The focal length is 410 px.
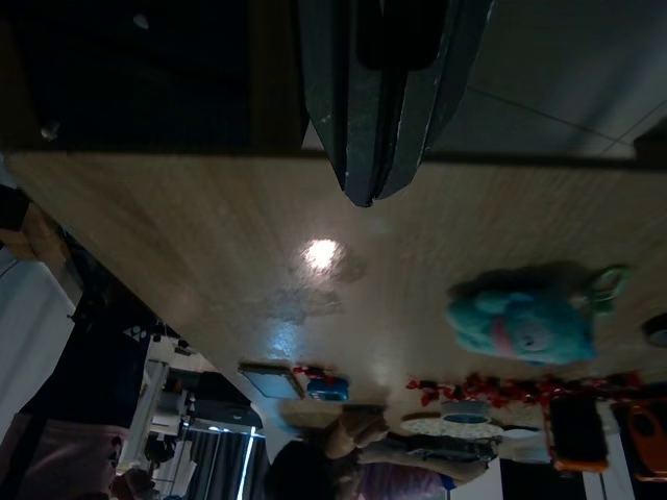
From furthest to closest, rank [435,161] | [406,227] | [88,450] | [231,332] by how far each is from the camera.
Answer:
[88,450]
[231,332]
[406,227]
[435,161]

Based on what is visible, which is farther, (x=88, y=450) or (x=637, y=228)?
(x=88, y=450)

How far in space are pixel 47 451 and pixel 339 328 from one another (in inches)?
34.87

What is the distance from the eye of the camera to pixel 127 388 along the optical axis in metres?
1.05

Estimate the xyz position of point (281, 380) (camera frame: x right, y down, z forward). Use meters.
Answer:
(-0.077, 0.187, 0.612)

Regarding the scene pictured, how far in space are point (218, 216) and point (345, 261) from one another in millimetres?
95

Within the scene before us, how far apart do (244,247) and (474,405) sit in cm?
49.7

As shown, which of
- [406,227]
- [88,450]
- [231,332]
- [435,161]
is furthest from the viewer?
[88,450]

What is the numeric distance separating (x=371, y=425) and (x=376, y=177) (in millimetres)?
715

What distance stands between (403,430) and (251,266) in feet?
2.46

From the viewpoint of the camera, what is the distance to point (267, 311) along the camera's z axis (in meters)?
0.41

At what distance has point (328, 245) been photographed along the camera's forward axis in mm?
285

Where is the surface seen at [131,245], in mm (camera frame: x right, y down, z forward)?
(-155, -6, 318)

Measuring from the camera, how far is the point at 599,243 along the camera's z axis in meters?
0.25

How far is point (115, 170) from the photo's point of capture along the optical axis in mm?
236

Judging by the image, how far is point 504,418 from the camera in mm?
716

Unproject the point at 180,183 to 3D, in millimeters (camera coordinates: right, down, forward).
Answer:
(-89, -40, 241)

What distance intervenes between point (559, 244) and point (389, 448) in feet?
2.96

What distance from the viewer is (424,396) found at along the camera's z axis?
2.058ft

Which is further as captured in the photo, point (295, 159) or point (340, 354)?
point (340, 354)

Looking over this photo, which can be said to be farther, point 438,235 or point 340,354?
point 340,354

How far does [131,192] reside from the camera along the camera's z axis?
9.97 inches

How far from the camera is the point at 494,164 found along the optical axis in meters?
0.20
